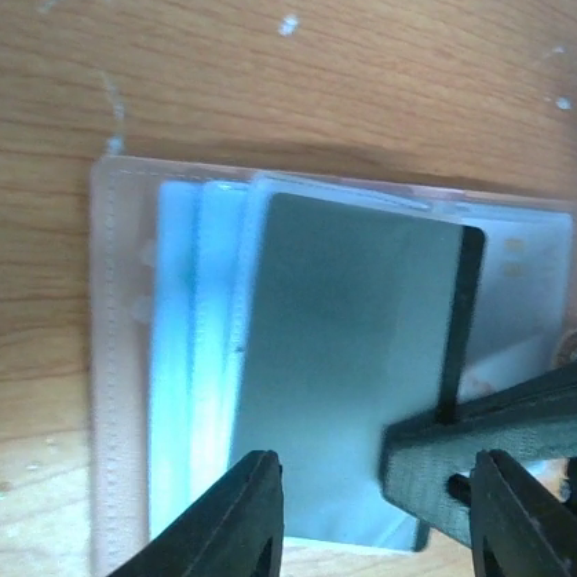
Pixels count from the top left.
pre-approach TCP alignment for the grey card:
0.4 cm to the left / 0.5 cm up
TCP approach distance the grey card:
4.2 cm
